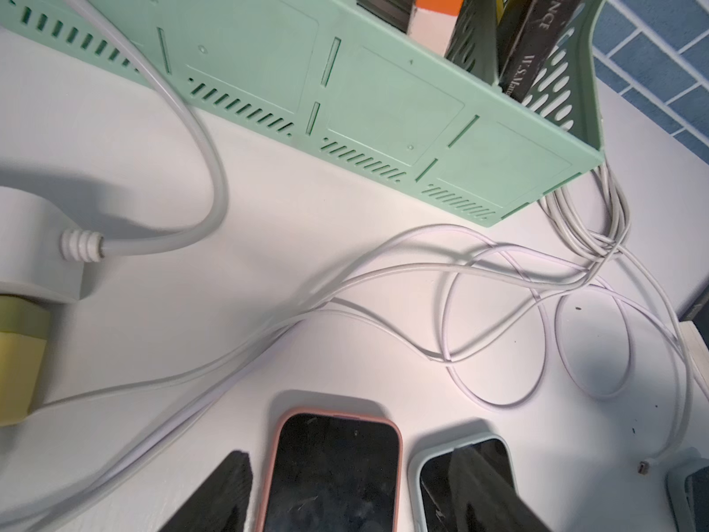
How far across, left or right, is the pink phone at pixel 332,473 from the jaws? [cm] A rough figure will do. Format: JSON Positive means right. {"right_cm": -1}
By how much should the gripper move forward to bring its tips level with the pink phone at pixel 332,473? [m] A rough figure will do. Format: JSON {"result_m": 0.03}
